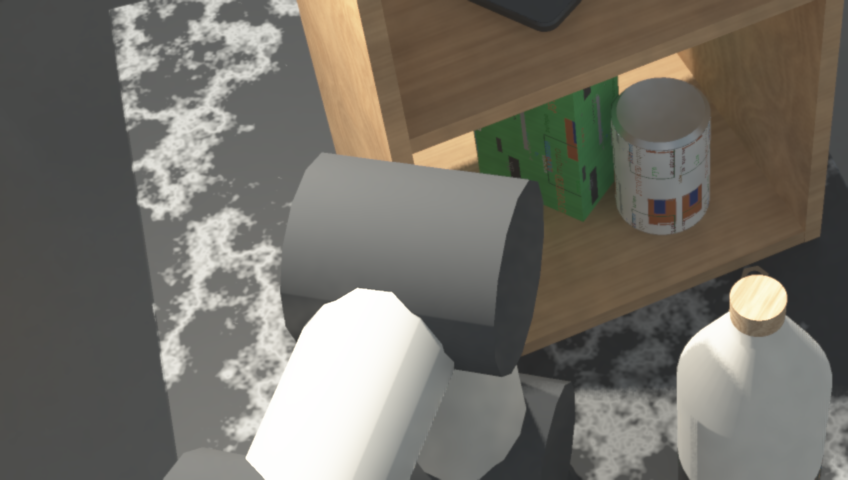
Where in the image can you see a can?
(661, 155)

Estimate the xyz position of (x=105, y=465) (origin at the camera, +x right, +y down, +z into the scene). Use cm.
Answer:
(-45.1, 31.9, 229.2)

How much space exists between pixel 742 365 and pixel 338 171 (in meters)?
0.247

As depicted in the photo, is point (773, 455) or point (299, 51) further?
point (299, 51)

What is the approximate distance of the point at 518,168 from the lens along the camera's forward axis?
1296mm

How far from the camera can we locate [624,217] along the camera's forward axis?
1.287m

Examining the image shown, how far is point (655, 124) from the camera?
1207mm

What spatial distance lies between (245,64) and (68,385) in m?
1.046

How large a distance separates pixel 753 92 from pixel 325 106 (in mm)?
335

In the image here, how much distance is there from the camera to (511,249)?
0.827 meters

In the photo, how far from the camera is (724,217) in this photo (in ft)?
4.212

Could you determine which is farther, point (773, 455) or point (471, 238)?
point (773, 455)

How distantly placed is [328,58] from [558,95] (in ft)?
0.619

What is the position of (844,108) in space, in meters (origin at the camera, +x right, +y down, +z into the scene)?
(0.654, -0.205, 2.520)

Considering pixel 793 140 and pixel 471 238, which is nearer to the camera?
pixel 471 238

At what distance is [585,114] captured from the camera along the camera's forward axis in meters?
1.215

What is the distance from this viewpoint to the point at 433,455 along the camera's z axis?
98.9 cm

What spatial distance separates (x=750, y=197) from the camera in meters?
1.293
